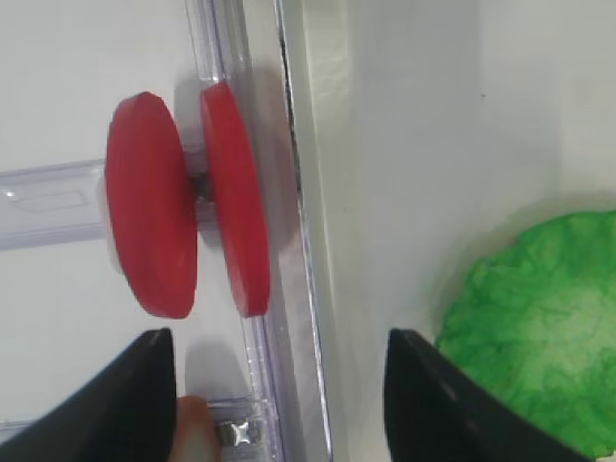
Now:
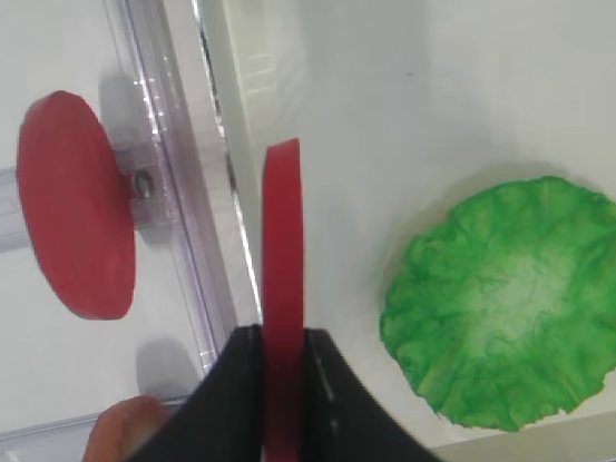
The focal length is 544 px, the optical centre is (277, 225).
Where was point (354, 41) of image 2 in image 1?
[432, 59]
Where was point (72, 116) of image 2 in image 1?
[155, 116]
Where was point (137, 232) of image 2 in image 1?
[199, 233]
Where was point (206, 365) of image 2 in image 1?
[252, 369]
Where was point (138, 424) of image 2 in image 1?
[187, 423]
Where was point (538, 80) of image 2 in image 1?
out of view
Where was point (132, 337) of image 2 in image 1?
[183, 336]
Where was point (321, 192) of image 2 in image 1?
[384, 207]
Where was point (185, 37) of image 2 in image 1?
[264, 45]
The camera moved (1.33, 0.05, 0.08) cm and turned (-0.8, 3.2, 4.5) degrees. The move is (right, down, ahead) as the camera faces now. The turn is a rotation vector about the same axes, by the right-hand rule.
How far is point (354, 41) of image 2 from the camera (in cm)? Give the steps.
In image 1: (432, 59)
Lens distortion: small
Corrected for the turn = (432, 59) rotated by (0.8, -3.2, -4.5) degrees = (387, 43)
Parallax in x = 387 - 354 = 33 px
Pixels from centre = 387 - 277 = 110 px
Depth = (focal length * move right - pixels from centre * move ahead) / parallax = (544 * 1.33 - 110 * 0.08) / 33 = (723.52 - 8.8) / 33 = 714.72 / 33 = 21.7 cm
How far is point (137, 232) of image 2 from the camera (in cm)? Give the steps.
In image 1: (199, 233)
Lens distortion: small
Corrected for the turn = (199, 233) rotated by (0.8, -3.2, -4.5) degrees = (168, 233)
Parallax in x = 168 - 137 = 31 px
Pixels from centre = 168 - 277 = -109 px
Depth = (focal length * move right - pixels from centre * move ahead) / parallax = (544 * 1.33 - (-109) * 0.08) / 31 = (723.52 - (-8.72)) / 31 = 732.24 / 31 = 23.6 cm
